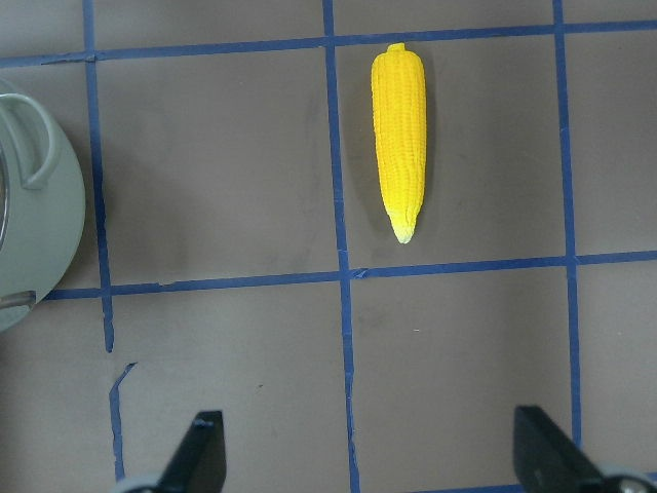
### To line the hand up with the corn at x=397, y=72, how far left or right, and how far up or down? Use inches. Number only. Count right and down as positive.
1.9, -7.5

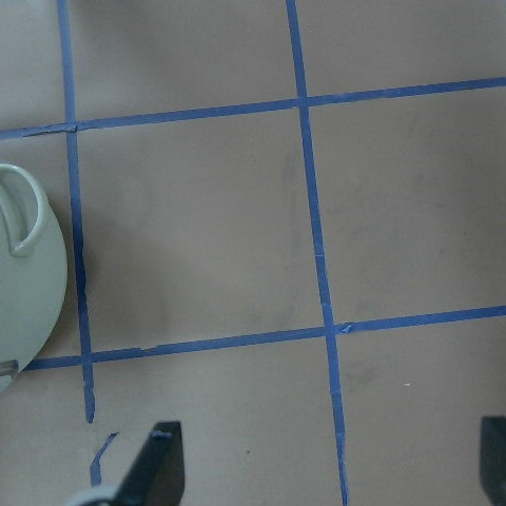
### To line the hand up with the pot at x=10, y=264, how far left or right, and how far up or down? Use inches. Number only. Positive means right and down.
-9.0, -1.1

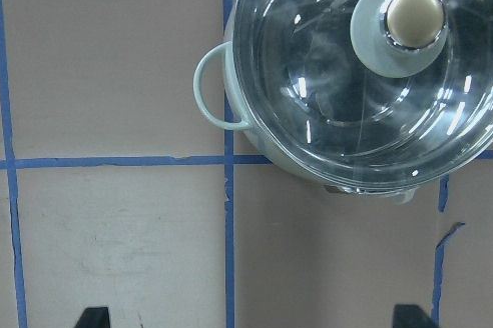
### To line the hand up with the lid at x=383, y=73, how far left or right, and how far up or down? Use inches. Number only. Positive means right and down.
4.1, -3.7

